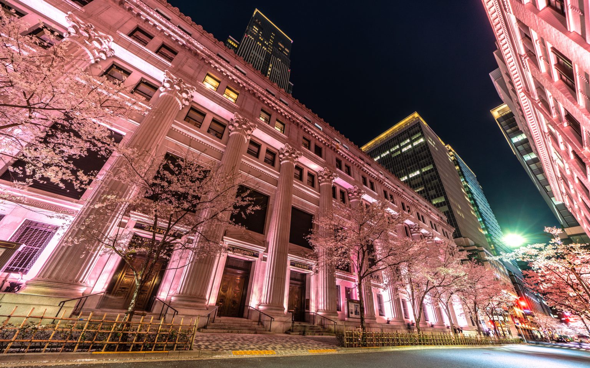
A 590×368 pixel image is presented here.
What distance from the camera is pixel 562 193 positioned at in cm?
2870

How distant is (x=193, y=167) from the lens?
36.7 feet

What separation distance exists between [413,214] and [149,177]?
4315 centimetres

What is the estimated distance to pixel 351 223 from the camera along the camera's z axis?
19.3 meters

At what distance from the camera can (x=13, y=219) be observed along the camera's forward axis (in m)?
10.8

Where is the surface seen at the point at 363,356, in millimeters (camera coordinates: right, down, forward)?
(3329, 8318, 10258)

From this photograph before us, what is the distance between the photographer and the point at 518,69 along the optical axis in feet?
52.5

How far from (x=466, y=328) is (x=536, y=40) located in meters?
46.1

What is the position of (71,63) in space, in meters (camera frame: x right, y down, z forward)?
(-14.51, -7.78, 13.77)

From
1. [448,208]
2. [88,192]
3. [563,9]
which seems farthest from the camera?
[448,208]

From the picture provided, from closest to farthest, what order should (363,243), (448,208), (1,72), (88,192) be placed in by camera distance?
(1,72) < (88,192) < (363,243) < (448,208)

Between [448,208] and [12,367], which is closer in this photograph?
[12,367]

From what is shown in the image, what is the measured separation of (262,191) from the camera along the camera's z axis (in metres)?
20.8

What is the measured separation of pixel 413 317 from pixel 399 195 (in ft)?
65.1

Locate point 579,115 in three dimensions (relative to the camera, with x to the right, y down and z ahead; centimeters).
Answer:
(1311, -316, 978)

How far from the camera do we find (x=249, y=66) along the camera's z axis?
26.8 metres

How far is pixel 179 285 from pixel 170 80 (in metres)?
16.1

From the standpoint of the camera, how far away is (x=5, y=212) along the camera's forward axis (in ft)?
35.5

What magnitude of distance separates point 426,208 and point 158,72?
52.9 metres

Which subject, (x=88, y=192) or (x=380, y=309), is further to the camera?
(x=380, y=309)

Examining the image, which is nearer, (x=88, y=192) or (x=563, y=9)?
(x=563, y=9)

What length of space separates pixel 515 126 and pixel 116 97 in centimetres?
9427

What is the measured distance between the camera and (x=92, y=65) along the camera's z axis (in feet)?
50.8
